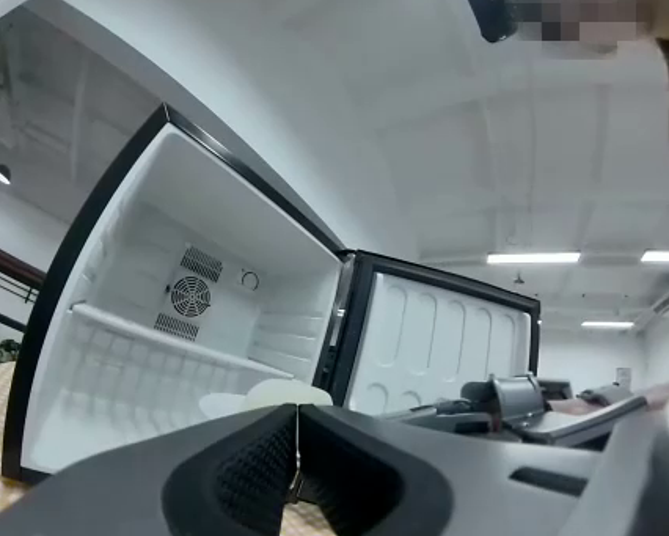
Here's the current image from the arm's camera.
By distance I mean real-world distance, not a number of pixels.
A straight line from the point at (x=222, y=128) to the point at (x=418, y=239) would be 12.1 feet long.
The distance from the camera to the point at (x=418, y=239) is 13.9 feet.
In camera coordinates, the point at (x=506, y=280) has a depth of 14.2 feet.
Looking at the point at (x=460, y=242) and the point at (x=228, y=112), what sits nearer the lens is the point at (x=228, y=112).
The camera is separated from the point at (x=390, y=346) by 1.3 feet.
